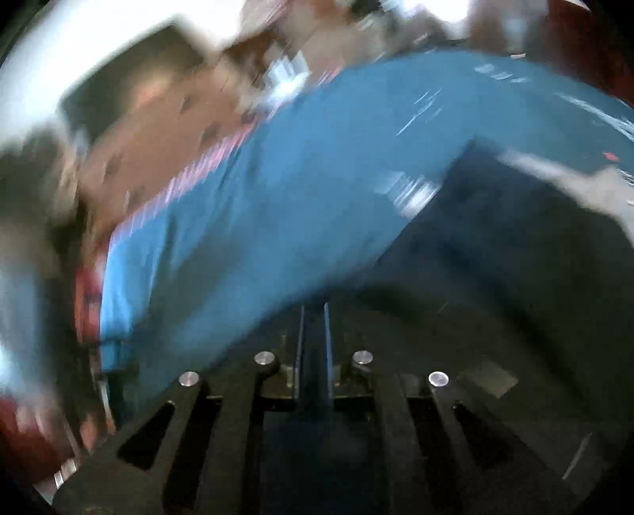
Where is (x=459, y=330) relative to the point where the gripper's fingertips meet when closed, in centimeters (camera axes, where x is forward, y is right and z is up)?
(1.1, 9.7, -1.5)

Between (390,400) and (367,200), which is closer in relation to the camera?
(390,400)

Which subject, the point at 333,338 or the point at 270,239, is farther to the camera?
the point at 270,239

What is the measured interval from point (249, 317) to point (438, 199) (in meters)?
0.22

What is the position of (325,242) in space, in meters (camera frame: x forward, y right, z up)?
(0.241, 0.010, 0.012)

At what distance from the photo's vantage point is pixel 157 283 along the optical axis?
28.7cm

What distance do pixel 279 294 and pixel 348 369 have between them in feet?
0.48

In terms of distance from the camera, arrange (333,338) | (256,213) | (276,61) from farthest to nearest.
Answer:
1. (276,61)
2. (256,213)
3. (333,338)

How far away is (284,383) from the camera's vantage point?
0.07 m

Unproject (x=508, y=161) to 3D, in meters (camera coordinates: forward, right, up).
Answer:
(0.226, 0.251, 0.120)

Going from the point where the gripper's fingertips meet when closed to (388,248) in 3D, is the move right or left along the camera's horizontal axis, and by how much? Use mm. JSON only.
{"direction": "right", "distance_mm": 64}

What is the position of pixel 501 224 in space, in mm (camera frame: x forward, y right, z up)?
(175, 170, 27)

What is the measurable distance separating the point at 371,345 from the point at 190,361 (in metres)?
0.19

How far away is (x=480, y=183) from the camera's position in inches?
8.51

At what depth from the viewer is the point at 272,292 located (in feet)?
0.73

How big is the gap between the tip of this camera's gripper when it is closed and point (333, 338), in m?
0.04

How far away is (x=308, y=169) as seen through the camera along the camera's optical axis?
34.5 cm

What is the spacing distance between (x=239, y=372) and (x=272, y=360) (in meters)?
0.01

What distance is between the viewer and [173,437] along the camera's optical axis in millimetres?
43

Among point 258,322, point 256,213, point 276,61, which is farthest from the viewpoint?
point 276,61

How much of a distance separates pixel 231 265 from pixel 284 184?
0.14 m

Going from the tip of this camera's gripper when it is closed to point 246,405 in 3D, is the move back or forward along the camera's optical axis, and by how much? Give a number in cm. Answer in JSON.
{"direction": "back", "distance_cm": 7.0}

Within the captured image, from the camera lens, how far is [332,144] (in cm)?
37.5

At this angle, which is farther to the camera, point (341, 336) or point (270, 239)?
point (270, 239)

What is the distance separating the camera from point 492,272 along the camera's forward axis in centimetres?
15.3

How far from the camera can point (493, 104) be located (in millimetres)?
331

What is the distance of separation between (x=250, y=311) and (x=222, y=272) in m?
0.07
